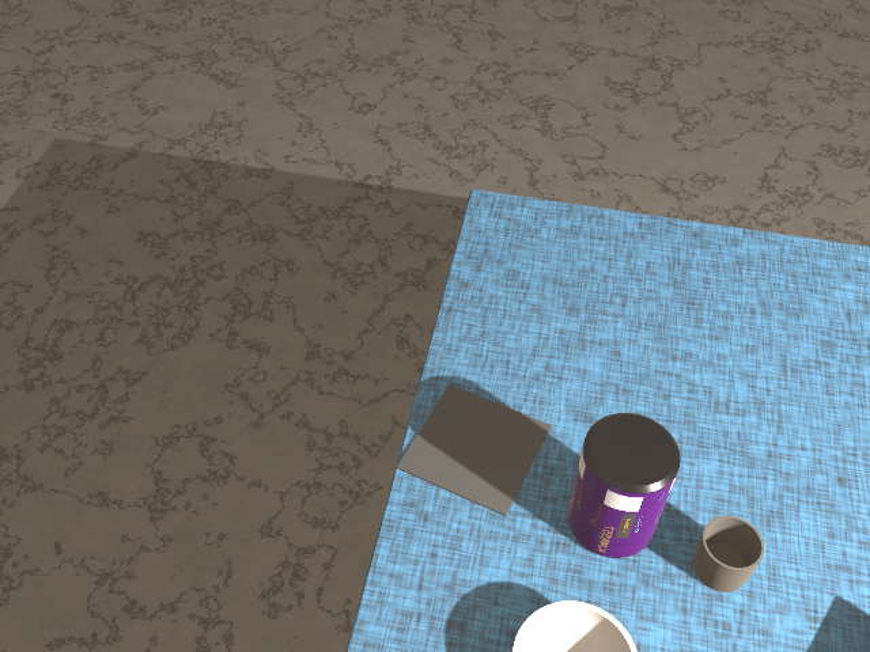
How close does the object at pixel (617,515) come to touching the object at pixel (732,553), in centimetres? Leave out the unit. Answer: 3
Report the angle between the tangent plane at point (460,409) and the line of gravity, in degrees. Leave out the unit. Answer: 90
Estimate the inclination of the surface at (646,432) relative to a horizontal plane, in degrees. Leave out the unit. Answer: 0
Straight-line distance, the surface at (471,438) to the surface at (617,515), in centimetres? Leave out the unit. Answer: 17
